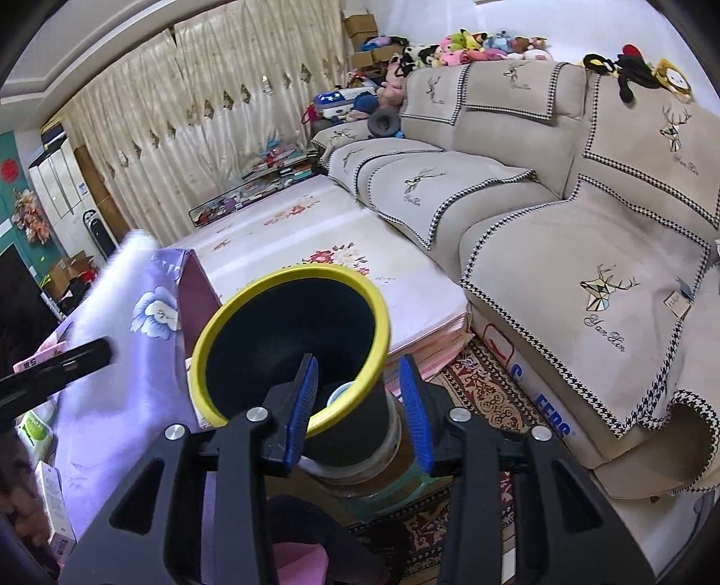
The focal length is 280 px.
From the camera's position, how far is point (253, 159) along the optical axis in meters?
2.425

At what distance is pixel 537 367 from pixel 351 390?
62.3cm

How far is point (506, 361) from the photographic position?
75.6 centimetres

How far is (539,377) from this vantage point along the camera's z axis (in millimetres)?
617

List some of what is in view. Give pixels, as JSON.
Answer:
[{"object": "sofa cover", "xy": [603, 288]}, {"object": "purple tablecloth", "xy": [122, 383]}]

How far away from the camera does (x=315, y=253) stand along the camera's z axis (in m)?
1.315

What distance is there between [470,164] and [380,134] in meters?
1.028

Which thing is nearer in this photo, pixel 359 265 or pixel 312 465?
pixel 312 465

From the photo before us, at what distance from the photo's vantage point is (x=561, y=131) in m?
0.712

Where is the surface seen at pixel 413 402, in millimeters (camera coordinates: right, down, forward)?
(20, 37, 89)

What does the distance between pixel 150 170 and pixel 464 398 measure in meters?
3.097

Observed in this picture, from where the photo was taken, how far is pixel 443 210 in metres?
0.827

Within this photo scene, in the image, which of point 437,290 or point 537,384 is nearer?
point 537,384

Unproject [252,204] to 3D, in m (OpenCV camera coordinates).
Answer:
(-0.901, -0.777, 2.189)

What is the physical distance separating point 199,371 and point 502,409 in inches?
33.71

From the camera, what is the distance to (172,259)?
0.469 metres

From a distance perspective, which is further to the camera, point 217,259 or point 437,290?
point 217,259

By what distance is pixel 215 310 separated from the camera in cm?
60.6
